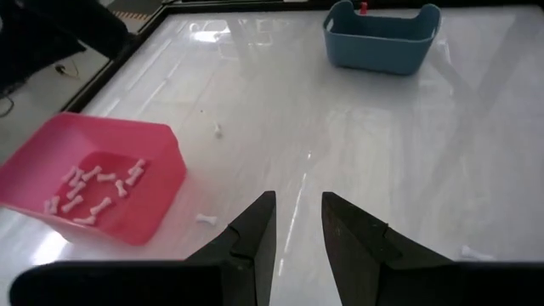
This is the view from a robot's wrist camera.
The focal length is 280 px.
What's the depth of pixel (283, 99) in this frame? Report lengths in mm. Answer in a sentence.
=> The depth of pixel (283, 99) is 403 millimeters.
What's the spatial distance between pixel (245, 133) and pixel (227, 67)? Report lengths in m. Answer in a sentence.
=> The 3D distance between pixel (245, 133) and pixel (227, 67) comes to 0.16 meters.
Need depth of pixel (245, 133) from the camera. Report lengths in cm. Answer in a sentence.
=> The range from the camera to pixel (245, 133) is 37 centimeters.
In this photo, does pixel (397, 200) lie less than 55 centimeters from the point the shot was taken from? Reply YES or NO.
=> YES.
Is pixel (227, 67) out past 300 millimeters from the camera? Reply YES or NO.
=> YES.
